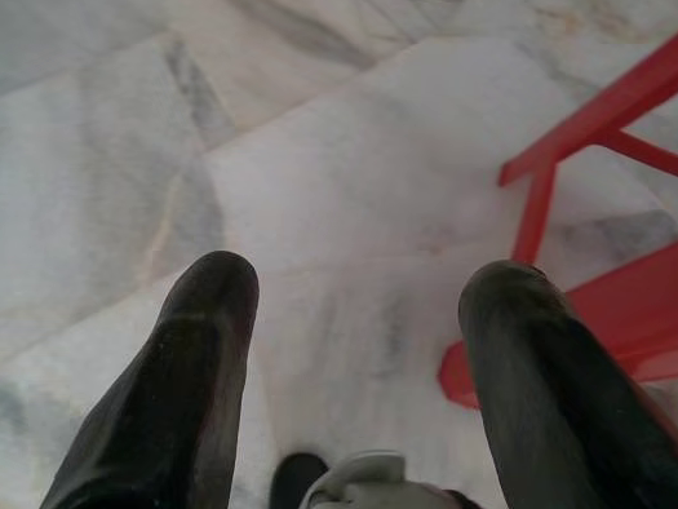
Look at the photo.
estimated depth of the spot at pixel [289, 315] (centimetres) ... 63
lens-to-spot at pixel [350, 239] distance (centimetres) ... 67
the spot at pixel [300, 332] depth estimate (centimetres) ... 63
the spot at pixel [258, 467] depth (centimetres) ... 57
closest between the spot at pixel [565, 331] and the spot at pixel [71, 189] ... spot at pixel [565, 331]
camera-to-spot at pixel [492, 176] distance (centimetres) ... 74
